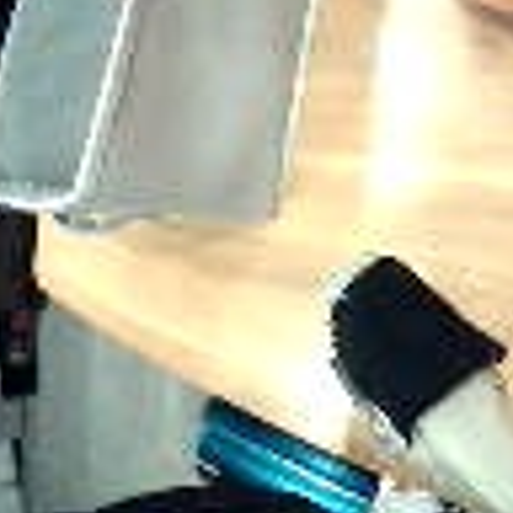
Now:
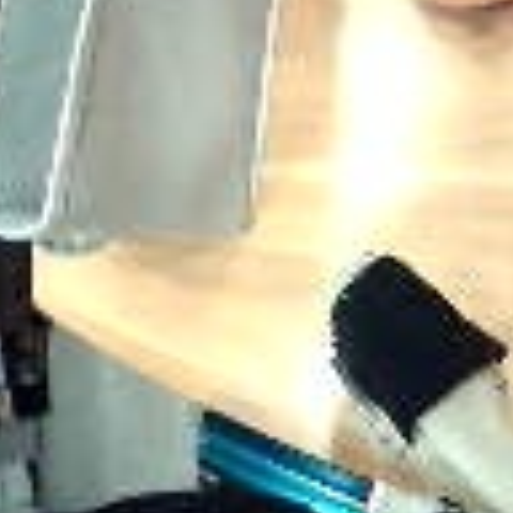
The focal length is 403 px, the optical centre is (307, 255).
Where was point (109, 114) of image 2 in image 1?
[148, 90]
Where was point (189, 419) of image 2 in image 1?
[184, 407]
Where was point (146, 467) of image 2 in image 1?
[134, 452]
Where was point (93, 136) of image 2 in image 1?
[129, 112]
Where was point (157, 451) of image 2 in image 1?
[146, 437]
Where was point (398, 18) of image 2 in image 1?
[439, 18]
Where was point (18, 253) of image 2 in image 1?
[24, 230]
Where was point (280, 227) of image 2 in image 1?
[306, 216]
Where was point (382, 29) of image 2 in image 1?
[422, 27]
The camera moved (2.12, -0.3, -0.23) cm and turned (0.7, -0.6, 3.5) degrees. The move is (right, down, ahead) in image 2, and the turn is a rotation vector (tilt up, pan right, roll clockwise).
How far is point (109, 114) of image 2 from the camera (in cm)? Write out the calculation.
Match in image 1: (148, 90)
Lens distortion: too large to triangulate
Estimated depth ≈ 20.2 cm
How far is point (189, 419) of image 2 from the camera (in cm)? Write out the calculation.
Match in image 1: (184, 407)
Lens distortion: too large to triangulate
Estimated depth ≈ 151.8 cm
